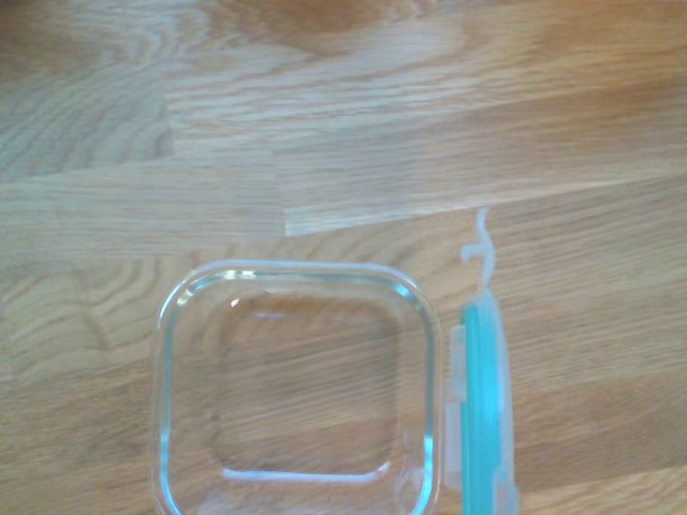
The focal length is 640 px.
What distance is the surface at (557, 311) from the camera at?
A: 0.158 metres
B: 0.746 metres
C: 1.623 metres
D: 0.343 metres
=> D
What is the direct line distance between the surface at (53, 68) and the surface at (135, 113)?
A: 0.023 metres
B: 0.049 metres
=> B
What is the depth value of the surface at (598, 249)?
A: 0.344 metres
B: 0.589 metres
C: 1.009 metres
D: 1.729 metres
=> A
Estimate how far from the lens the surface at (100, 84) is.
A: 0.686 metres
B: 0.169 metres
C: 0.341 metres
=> C
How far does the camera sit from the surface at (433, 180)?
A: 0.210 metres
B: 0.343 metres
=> B
